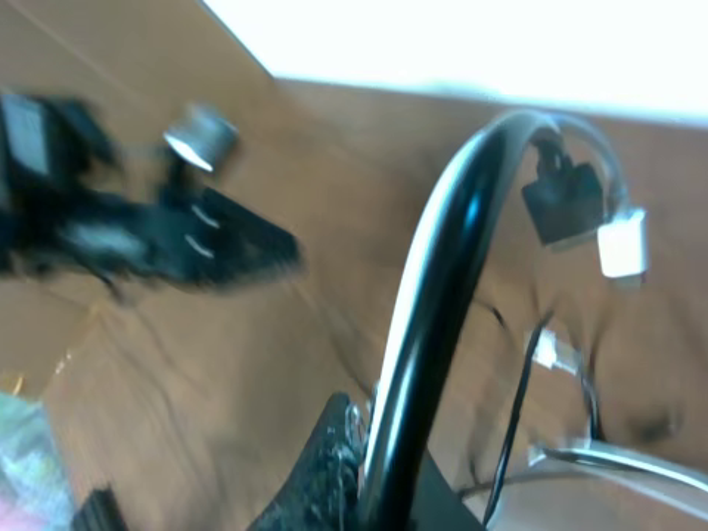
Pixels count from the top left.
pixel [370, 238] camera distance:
0.62 meters
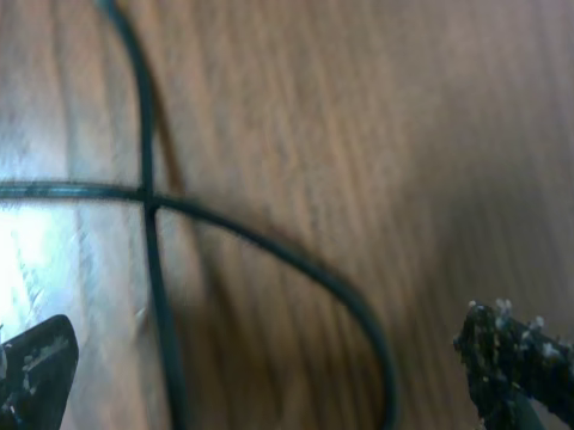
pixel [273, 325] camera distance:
0.13 meters
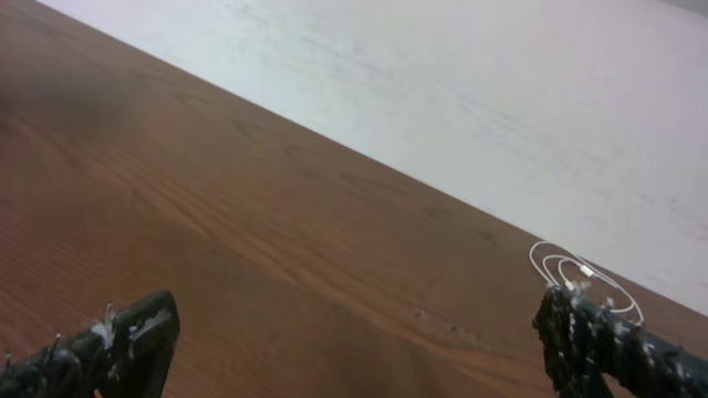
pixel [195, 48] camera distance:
0.66 meters
